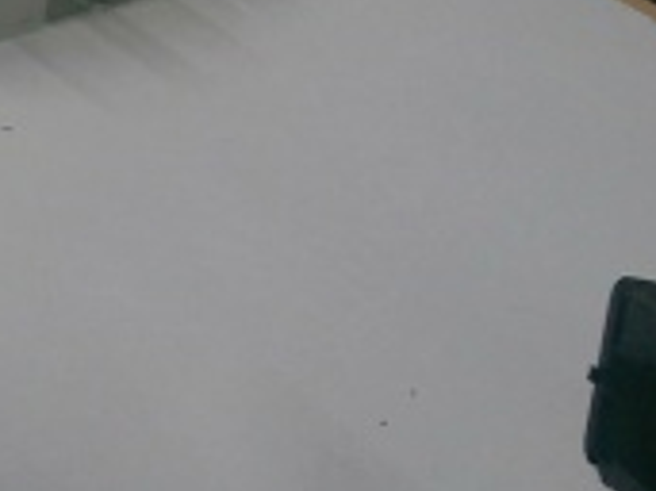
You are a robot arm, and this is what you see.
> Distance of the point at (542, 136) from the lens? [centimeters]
30.5 centimeters
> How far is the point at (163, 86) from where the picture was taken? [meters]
0.236 meters
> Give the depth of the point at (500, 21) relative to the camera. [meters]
0.373 meters
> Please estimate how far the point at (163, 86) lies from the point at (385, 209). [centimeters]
7.2 centimeters
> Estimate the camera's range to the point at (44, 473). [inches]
5.3 inches
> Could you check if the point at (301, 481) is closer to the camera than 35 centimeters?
yes
